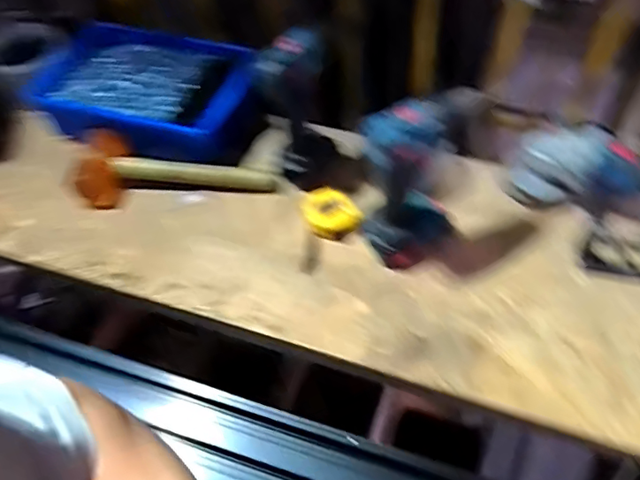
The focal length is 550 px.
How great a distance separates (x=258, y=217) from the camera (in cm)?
80.4

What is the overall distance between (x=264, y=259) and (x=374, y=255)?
0.493ft

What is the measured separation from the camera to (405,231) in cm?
72.0

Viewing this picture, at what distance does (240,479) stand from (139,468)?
9.58 inches

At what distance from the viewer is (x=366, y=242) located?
747mm

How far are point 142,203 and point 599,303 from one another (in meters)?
0.658

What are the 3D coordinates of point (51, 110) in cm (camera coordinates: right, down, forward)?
(-43.1, -20.8, 93.0)

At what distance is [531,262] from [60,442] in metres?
0.582

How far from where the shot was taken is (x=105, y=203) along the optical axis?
84.9 centimetres

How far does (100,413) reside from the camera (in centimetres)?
38.8

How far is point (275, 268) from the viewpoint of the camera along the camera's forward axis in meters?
0.750

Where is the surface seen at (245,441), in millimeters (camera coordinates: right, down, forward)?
(-83, 225, 611)

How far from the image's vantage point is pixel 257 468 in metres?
0.593

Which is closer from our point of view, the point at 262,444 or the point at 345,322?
the point at 262,444

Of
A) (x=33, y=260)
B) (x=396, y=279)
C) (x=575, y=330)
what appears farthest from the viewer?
(x=33, y=260)

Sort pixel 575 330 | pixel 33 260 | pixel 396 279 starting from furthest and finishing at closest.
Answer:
pixel 33 260
pixel 396 279
pixel 575 330

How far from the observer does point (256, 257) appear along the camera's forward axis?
0.763m

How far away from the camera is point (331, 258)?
74.9cm

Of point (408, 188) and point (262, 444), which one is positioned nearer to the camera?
point (262, 444)

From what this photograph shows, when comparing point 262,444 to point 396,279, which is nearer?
point 262,444

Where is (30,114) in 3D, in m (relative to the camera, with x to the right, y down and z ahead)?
(-0.469, -0.202, 0.940)

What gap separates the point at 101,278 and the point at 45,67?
1.495ft

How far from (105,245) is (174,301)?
0.523 ft
